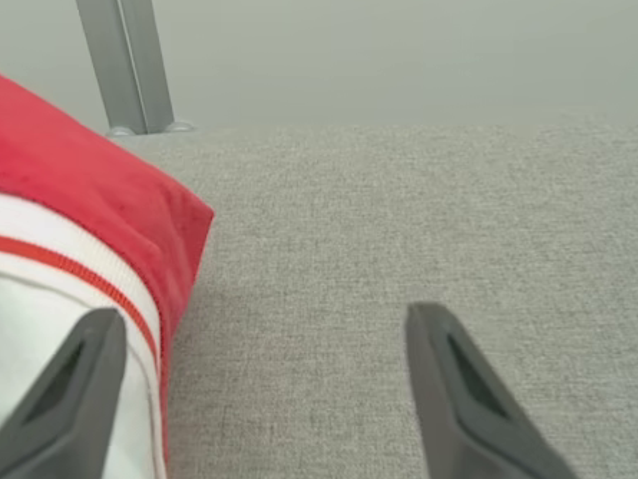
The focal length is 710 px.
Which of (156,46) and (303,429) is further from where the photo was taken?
(156,46)

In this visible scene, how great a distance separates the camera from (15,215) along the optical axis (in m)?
0.150

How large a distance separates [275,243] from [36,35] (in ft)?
1.686

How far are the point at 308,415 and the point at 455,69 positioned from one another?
0.542 metres

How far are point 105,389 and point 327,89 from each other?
64.2 centimetres

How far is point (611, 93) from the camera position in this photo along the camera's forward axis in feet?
2.316

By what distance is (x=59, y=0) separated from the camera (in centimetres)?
66.6

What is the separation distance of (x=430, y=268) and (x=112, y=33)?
523mm

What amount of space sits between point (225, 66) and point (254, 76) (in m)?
0.030

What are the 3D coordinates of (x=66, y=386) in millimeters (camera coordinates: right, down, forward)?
(-33, 19, 88)

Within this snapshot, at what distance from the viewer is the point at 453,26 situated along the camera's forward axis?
26.48 inches

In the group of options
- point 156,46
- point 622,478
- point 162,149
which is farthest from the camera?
point 156,46

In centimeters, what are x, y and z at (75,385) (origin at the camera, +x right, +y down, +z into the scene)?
(-3.1, 1.9, 8.7)

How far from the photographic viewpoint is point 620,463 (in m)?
0.201

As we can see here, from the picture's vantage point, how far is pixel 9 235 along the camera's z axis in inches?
5.76

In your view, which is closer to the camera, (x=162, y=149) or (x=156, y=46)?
(x=162, y=149)

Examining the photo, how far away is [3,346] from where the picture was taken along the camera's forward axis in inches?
5.55

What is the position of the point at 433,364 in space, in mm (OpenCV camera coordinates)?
(15, 17, 95)

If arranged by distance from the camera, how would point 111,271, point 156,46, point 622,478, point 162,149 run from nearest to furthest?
point 111,271 < point 622,478 < point 162,149 < point 156,46

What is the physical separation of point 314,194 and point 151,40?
42.9 cm

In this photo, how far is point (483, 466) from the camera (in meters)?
0.082

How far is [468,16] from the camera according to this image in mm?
668
